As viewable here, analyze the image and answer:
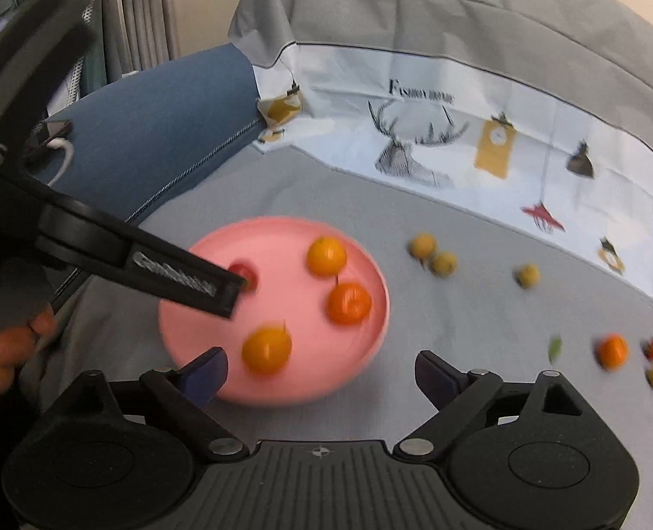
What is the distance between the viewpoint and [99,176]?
26.2 cm

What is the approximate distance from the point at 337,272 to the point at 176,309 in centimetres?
15.1

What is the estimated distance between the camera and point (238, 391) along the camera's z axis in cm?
22.1

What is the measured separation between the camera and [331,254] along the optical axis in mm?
300

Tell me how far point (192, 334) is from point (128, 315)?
77 mm

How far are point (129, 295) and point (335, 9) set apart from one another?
55.8 cm

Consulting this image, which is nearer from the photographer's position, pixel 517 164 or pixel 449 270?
pixel 449 270

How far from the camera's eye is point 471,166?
486 millimetres

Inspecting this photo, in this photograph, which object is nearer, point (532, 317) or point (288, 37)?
point (532, 317)

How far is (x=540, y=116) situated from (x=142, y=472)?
63.3cm

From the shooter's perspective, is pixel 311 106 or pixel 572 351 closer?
pixel 572 351

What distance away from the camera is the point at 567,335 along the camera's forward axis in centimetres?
27.7

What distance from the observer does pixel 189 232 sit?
33.2 centimetres

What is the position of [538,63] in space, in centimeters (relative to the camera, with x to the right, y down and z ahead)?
(36.1, -34.6, 38.4)

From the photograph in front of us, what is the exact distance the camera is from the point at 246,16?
0.499 meters

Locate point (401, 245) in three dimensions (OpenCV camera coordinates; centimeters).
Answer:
(8.5, -2.2, 36.4)

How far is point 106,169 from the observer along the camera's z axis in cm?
26.9
